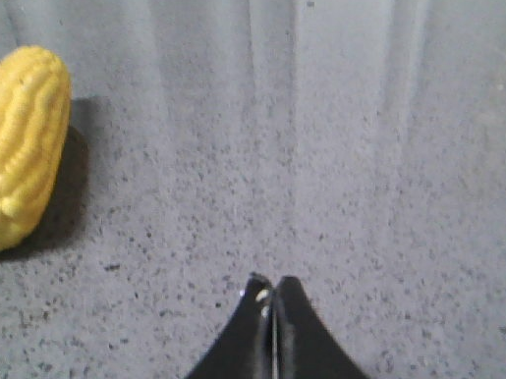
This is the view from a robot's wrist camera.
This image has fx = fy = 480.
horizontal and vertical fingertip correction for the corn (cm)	left by 11.5 / up by 2.1
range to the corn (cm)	21.5
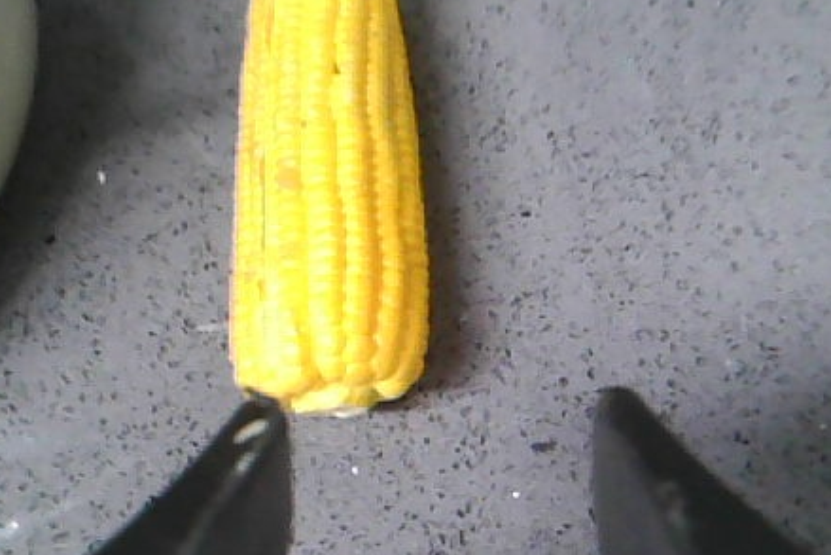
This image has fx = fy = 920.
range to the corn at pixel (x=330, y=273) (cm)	22.1
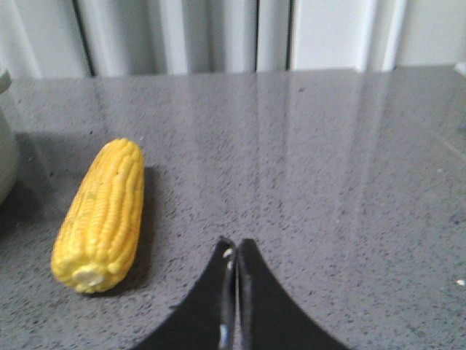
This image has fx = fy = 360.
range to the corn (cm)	22.0
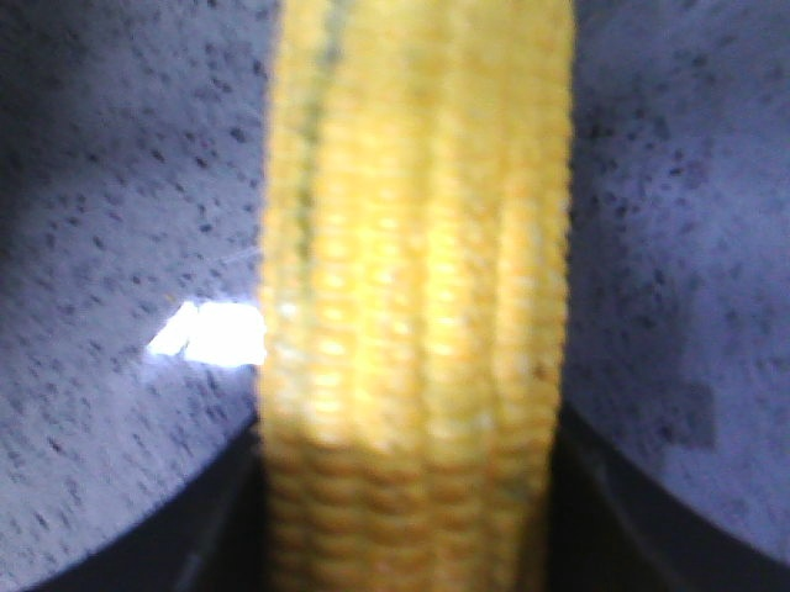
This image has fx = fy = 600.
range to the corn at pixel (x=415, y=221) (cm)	8.1
